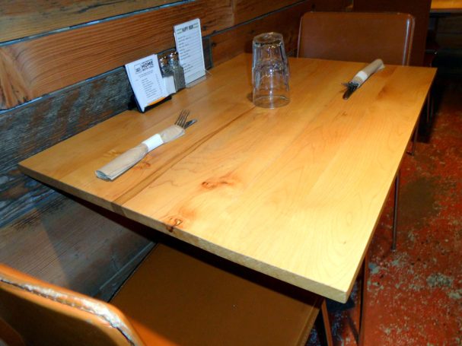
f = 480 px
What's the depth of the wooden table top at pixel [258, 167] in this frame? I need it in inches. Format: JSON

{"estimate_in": 33.0}

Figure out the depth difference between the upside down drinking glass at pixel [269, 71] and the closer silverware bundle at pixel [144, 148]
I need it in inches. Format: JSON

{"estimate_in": 7.6}

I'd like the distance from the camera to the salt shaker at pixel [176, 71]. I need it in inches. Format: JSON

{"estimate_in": 44.7}

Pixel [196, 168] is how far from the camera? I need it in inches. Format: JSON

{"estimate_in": 33.7}

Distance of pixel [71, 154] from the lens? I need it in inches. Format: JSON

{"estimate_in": 36.8}

